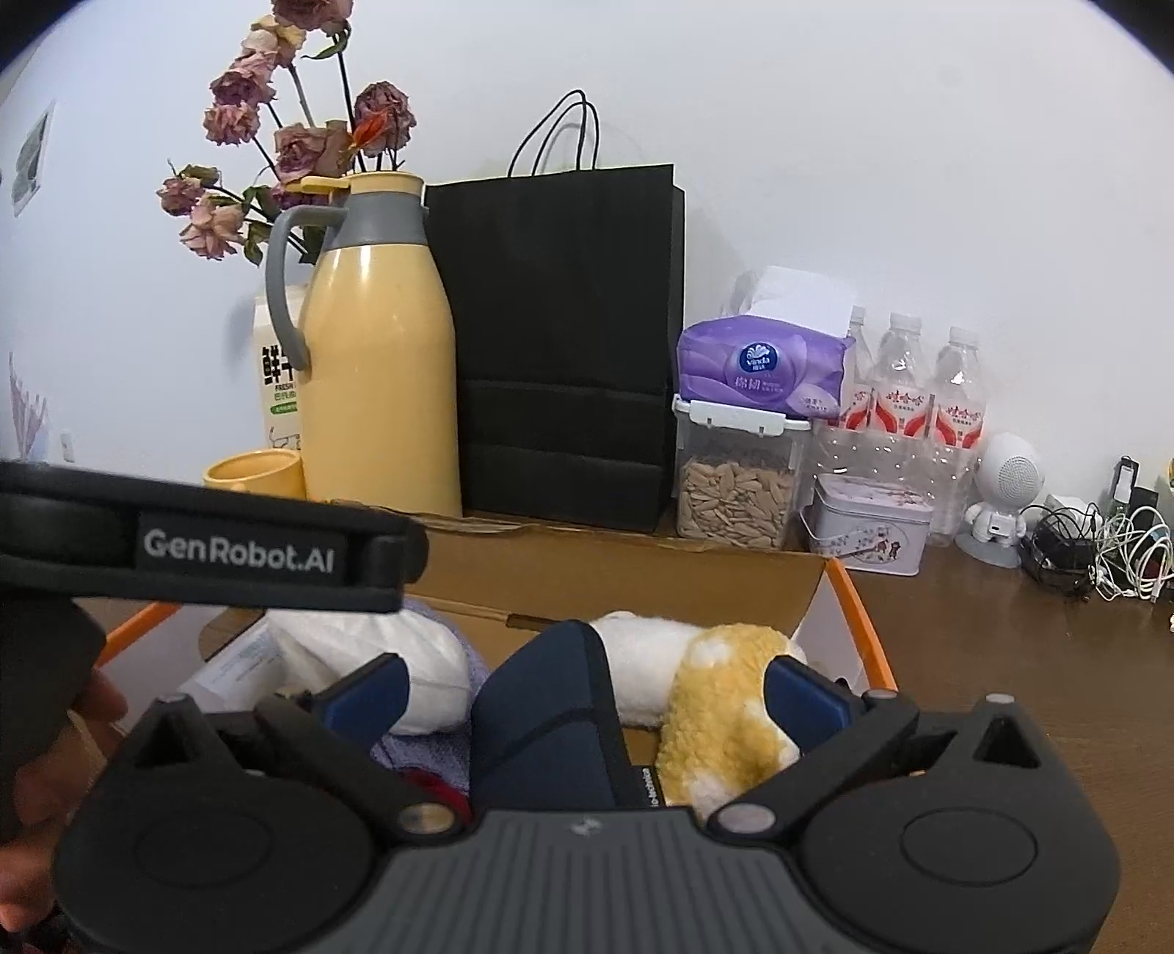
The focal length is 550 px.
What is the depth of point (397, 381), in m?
0.379
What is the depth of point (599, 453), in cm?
48.1
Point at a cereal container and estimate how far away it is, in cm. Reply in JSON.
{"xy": [739, 459], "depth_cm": 42.9}
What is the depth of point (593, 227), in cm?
41.3
